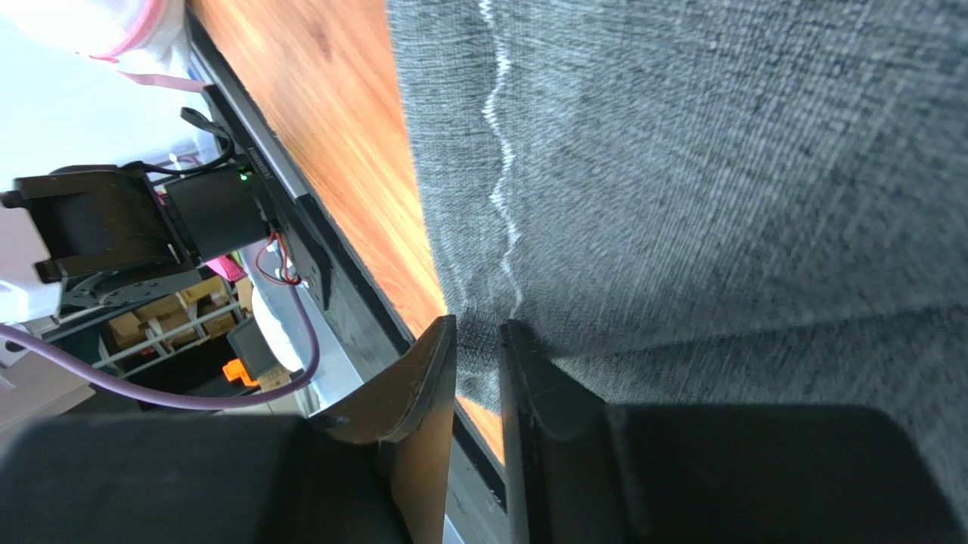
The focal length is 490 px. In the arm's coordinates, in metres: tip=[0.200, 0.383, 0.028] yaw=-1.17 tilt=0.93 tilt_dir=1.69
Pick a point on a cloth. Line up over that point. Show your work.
Cloth: pixel (690, 156)
Where the gripper would land: (504, 310)
Error right in the image ≈ 0.049 m
Error up in the image ≈ 0.072 m
Image right, in the arm's axes = (cos(yaw), sin(yaw)) = (cos(-1.17), sin(-1.17)) = (0.390, -0.921)
Image up, in the arm's axes = (-sin(yaw), cos(yaw)) = (0.921, 0.390)
Move = error right · image right + error up · image up = 0.049 · (0.390, -0.921) + 0.072 · (0.921, 0.390) = (0.085, -0.017) m
Target = tip + move = (0.200, 0.383) + (0.085, -0.017) = (0.285, 0.366) m
Length of the move = √(0.085² + (-0.017)²) = 0.087 m
Lined up to begin with (within 0.02 m)? 0.087 ≥ 0.02, so no
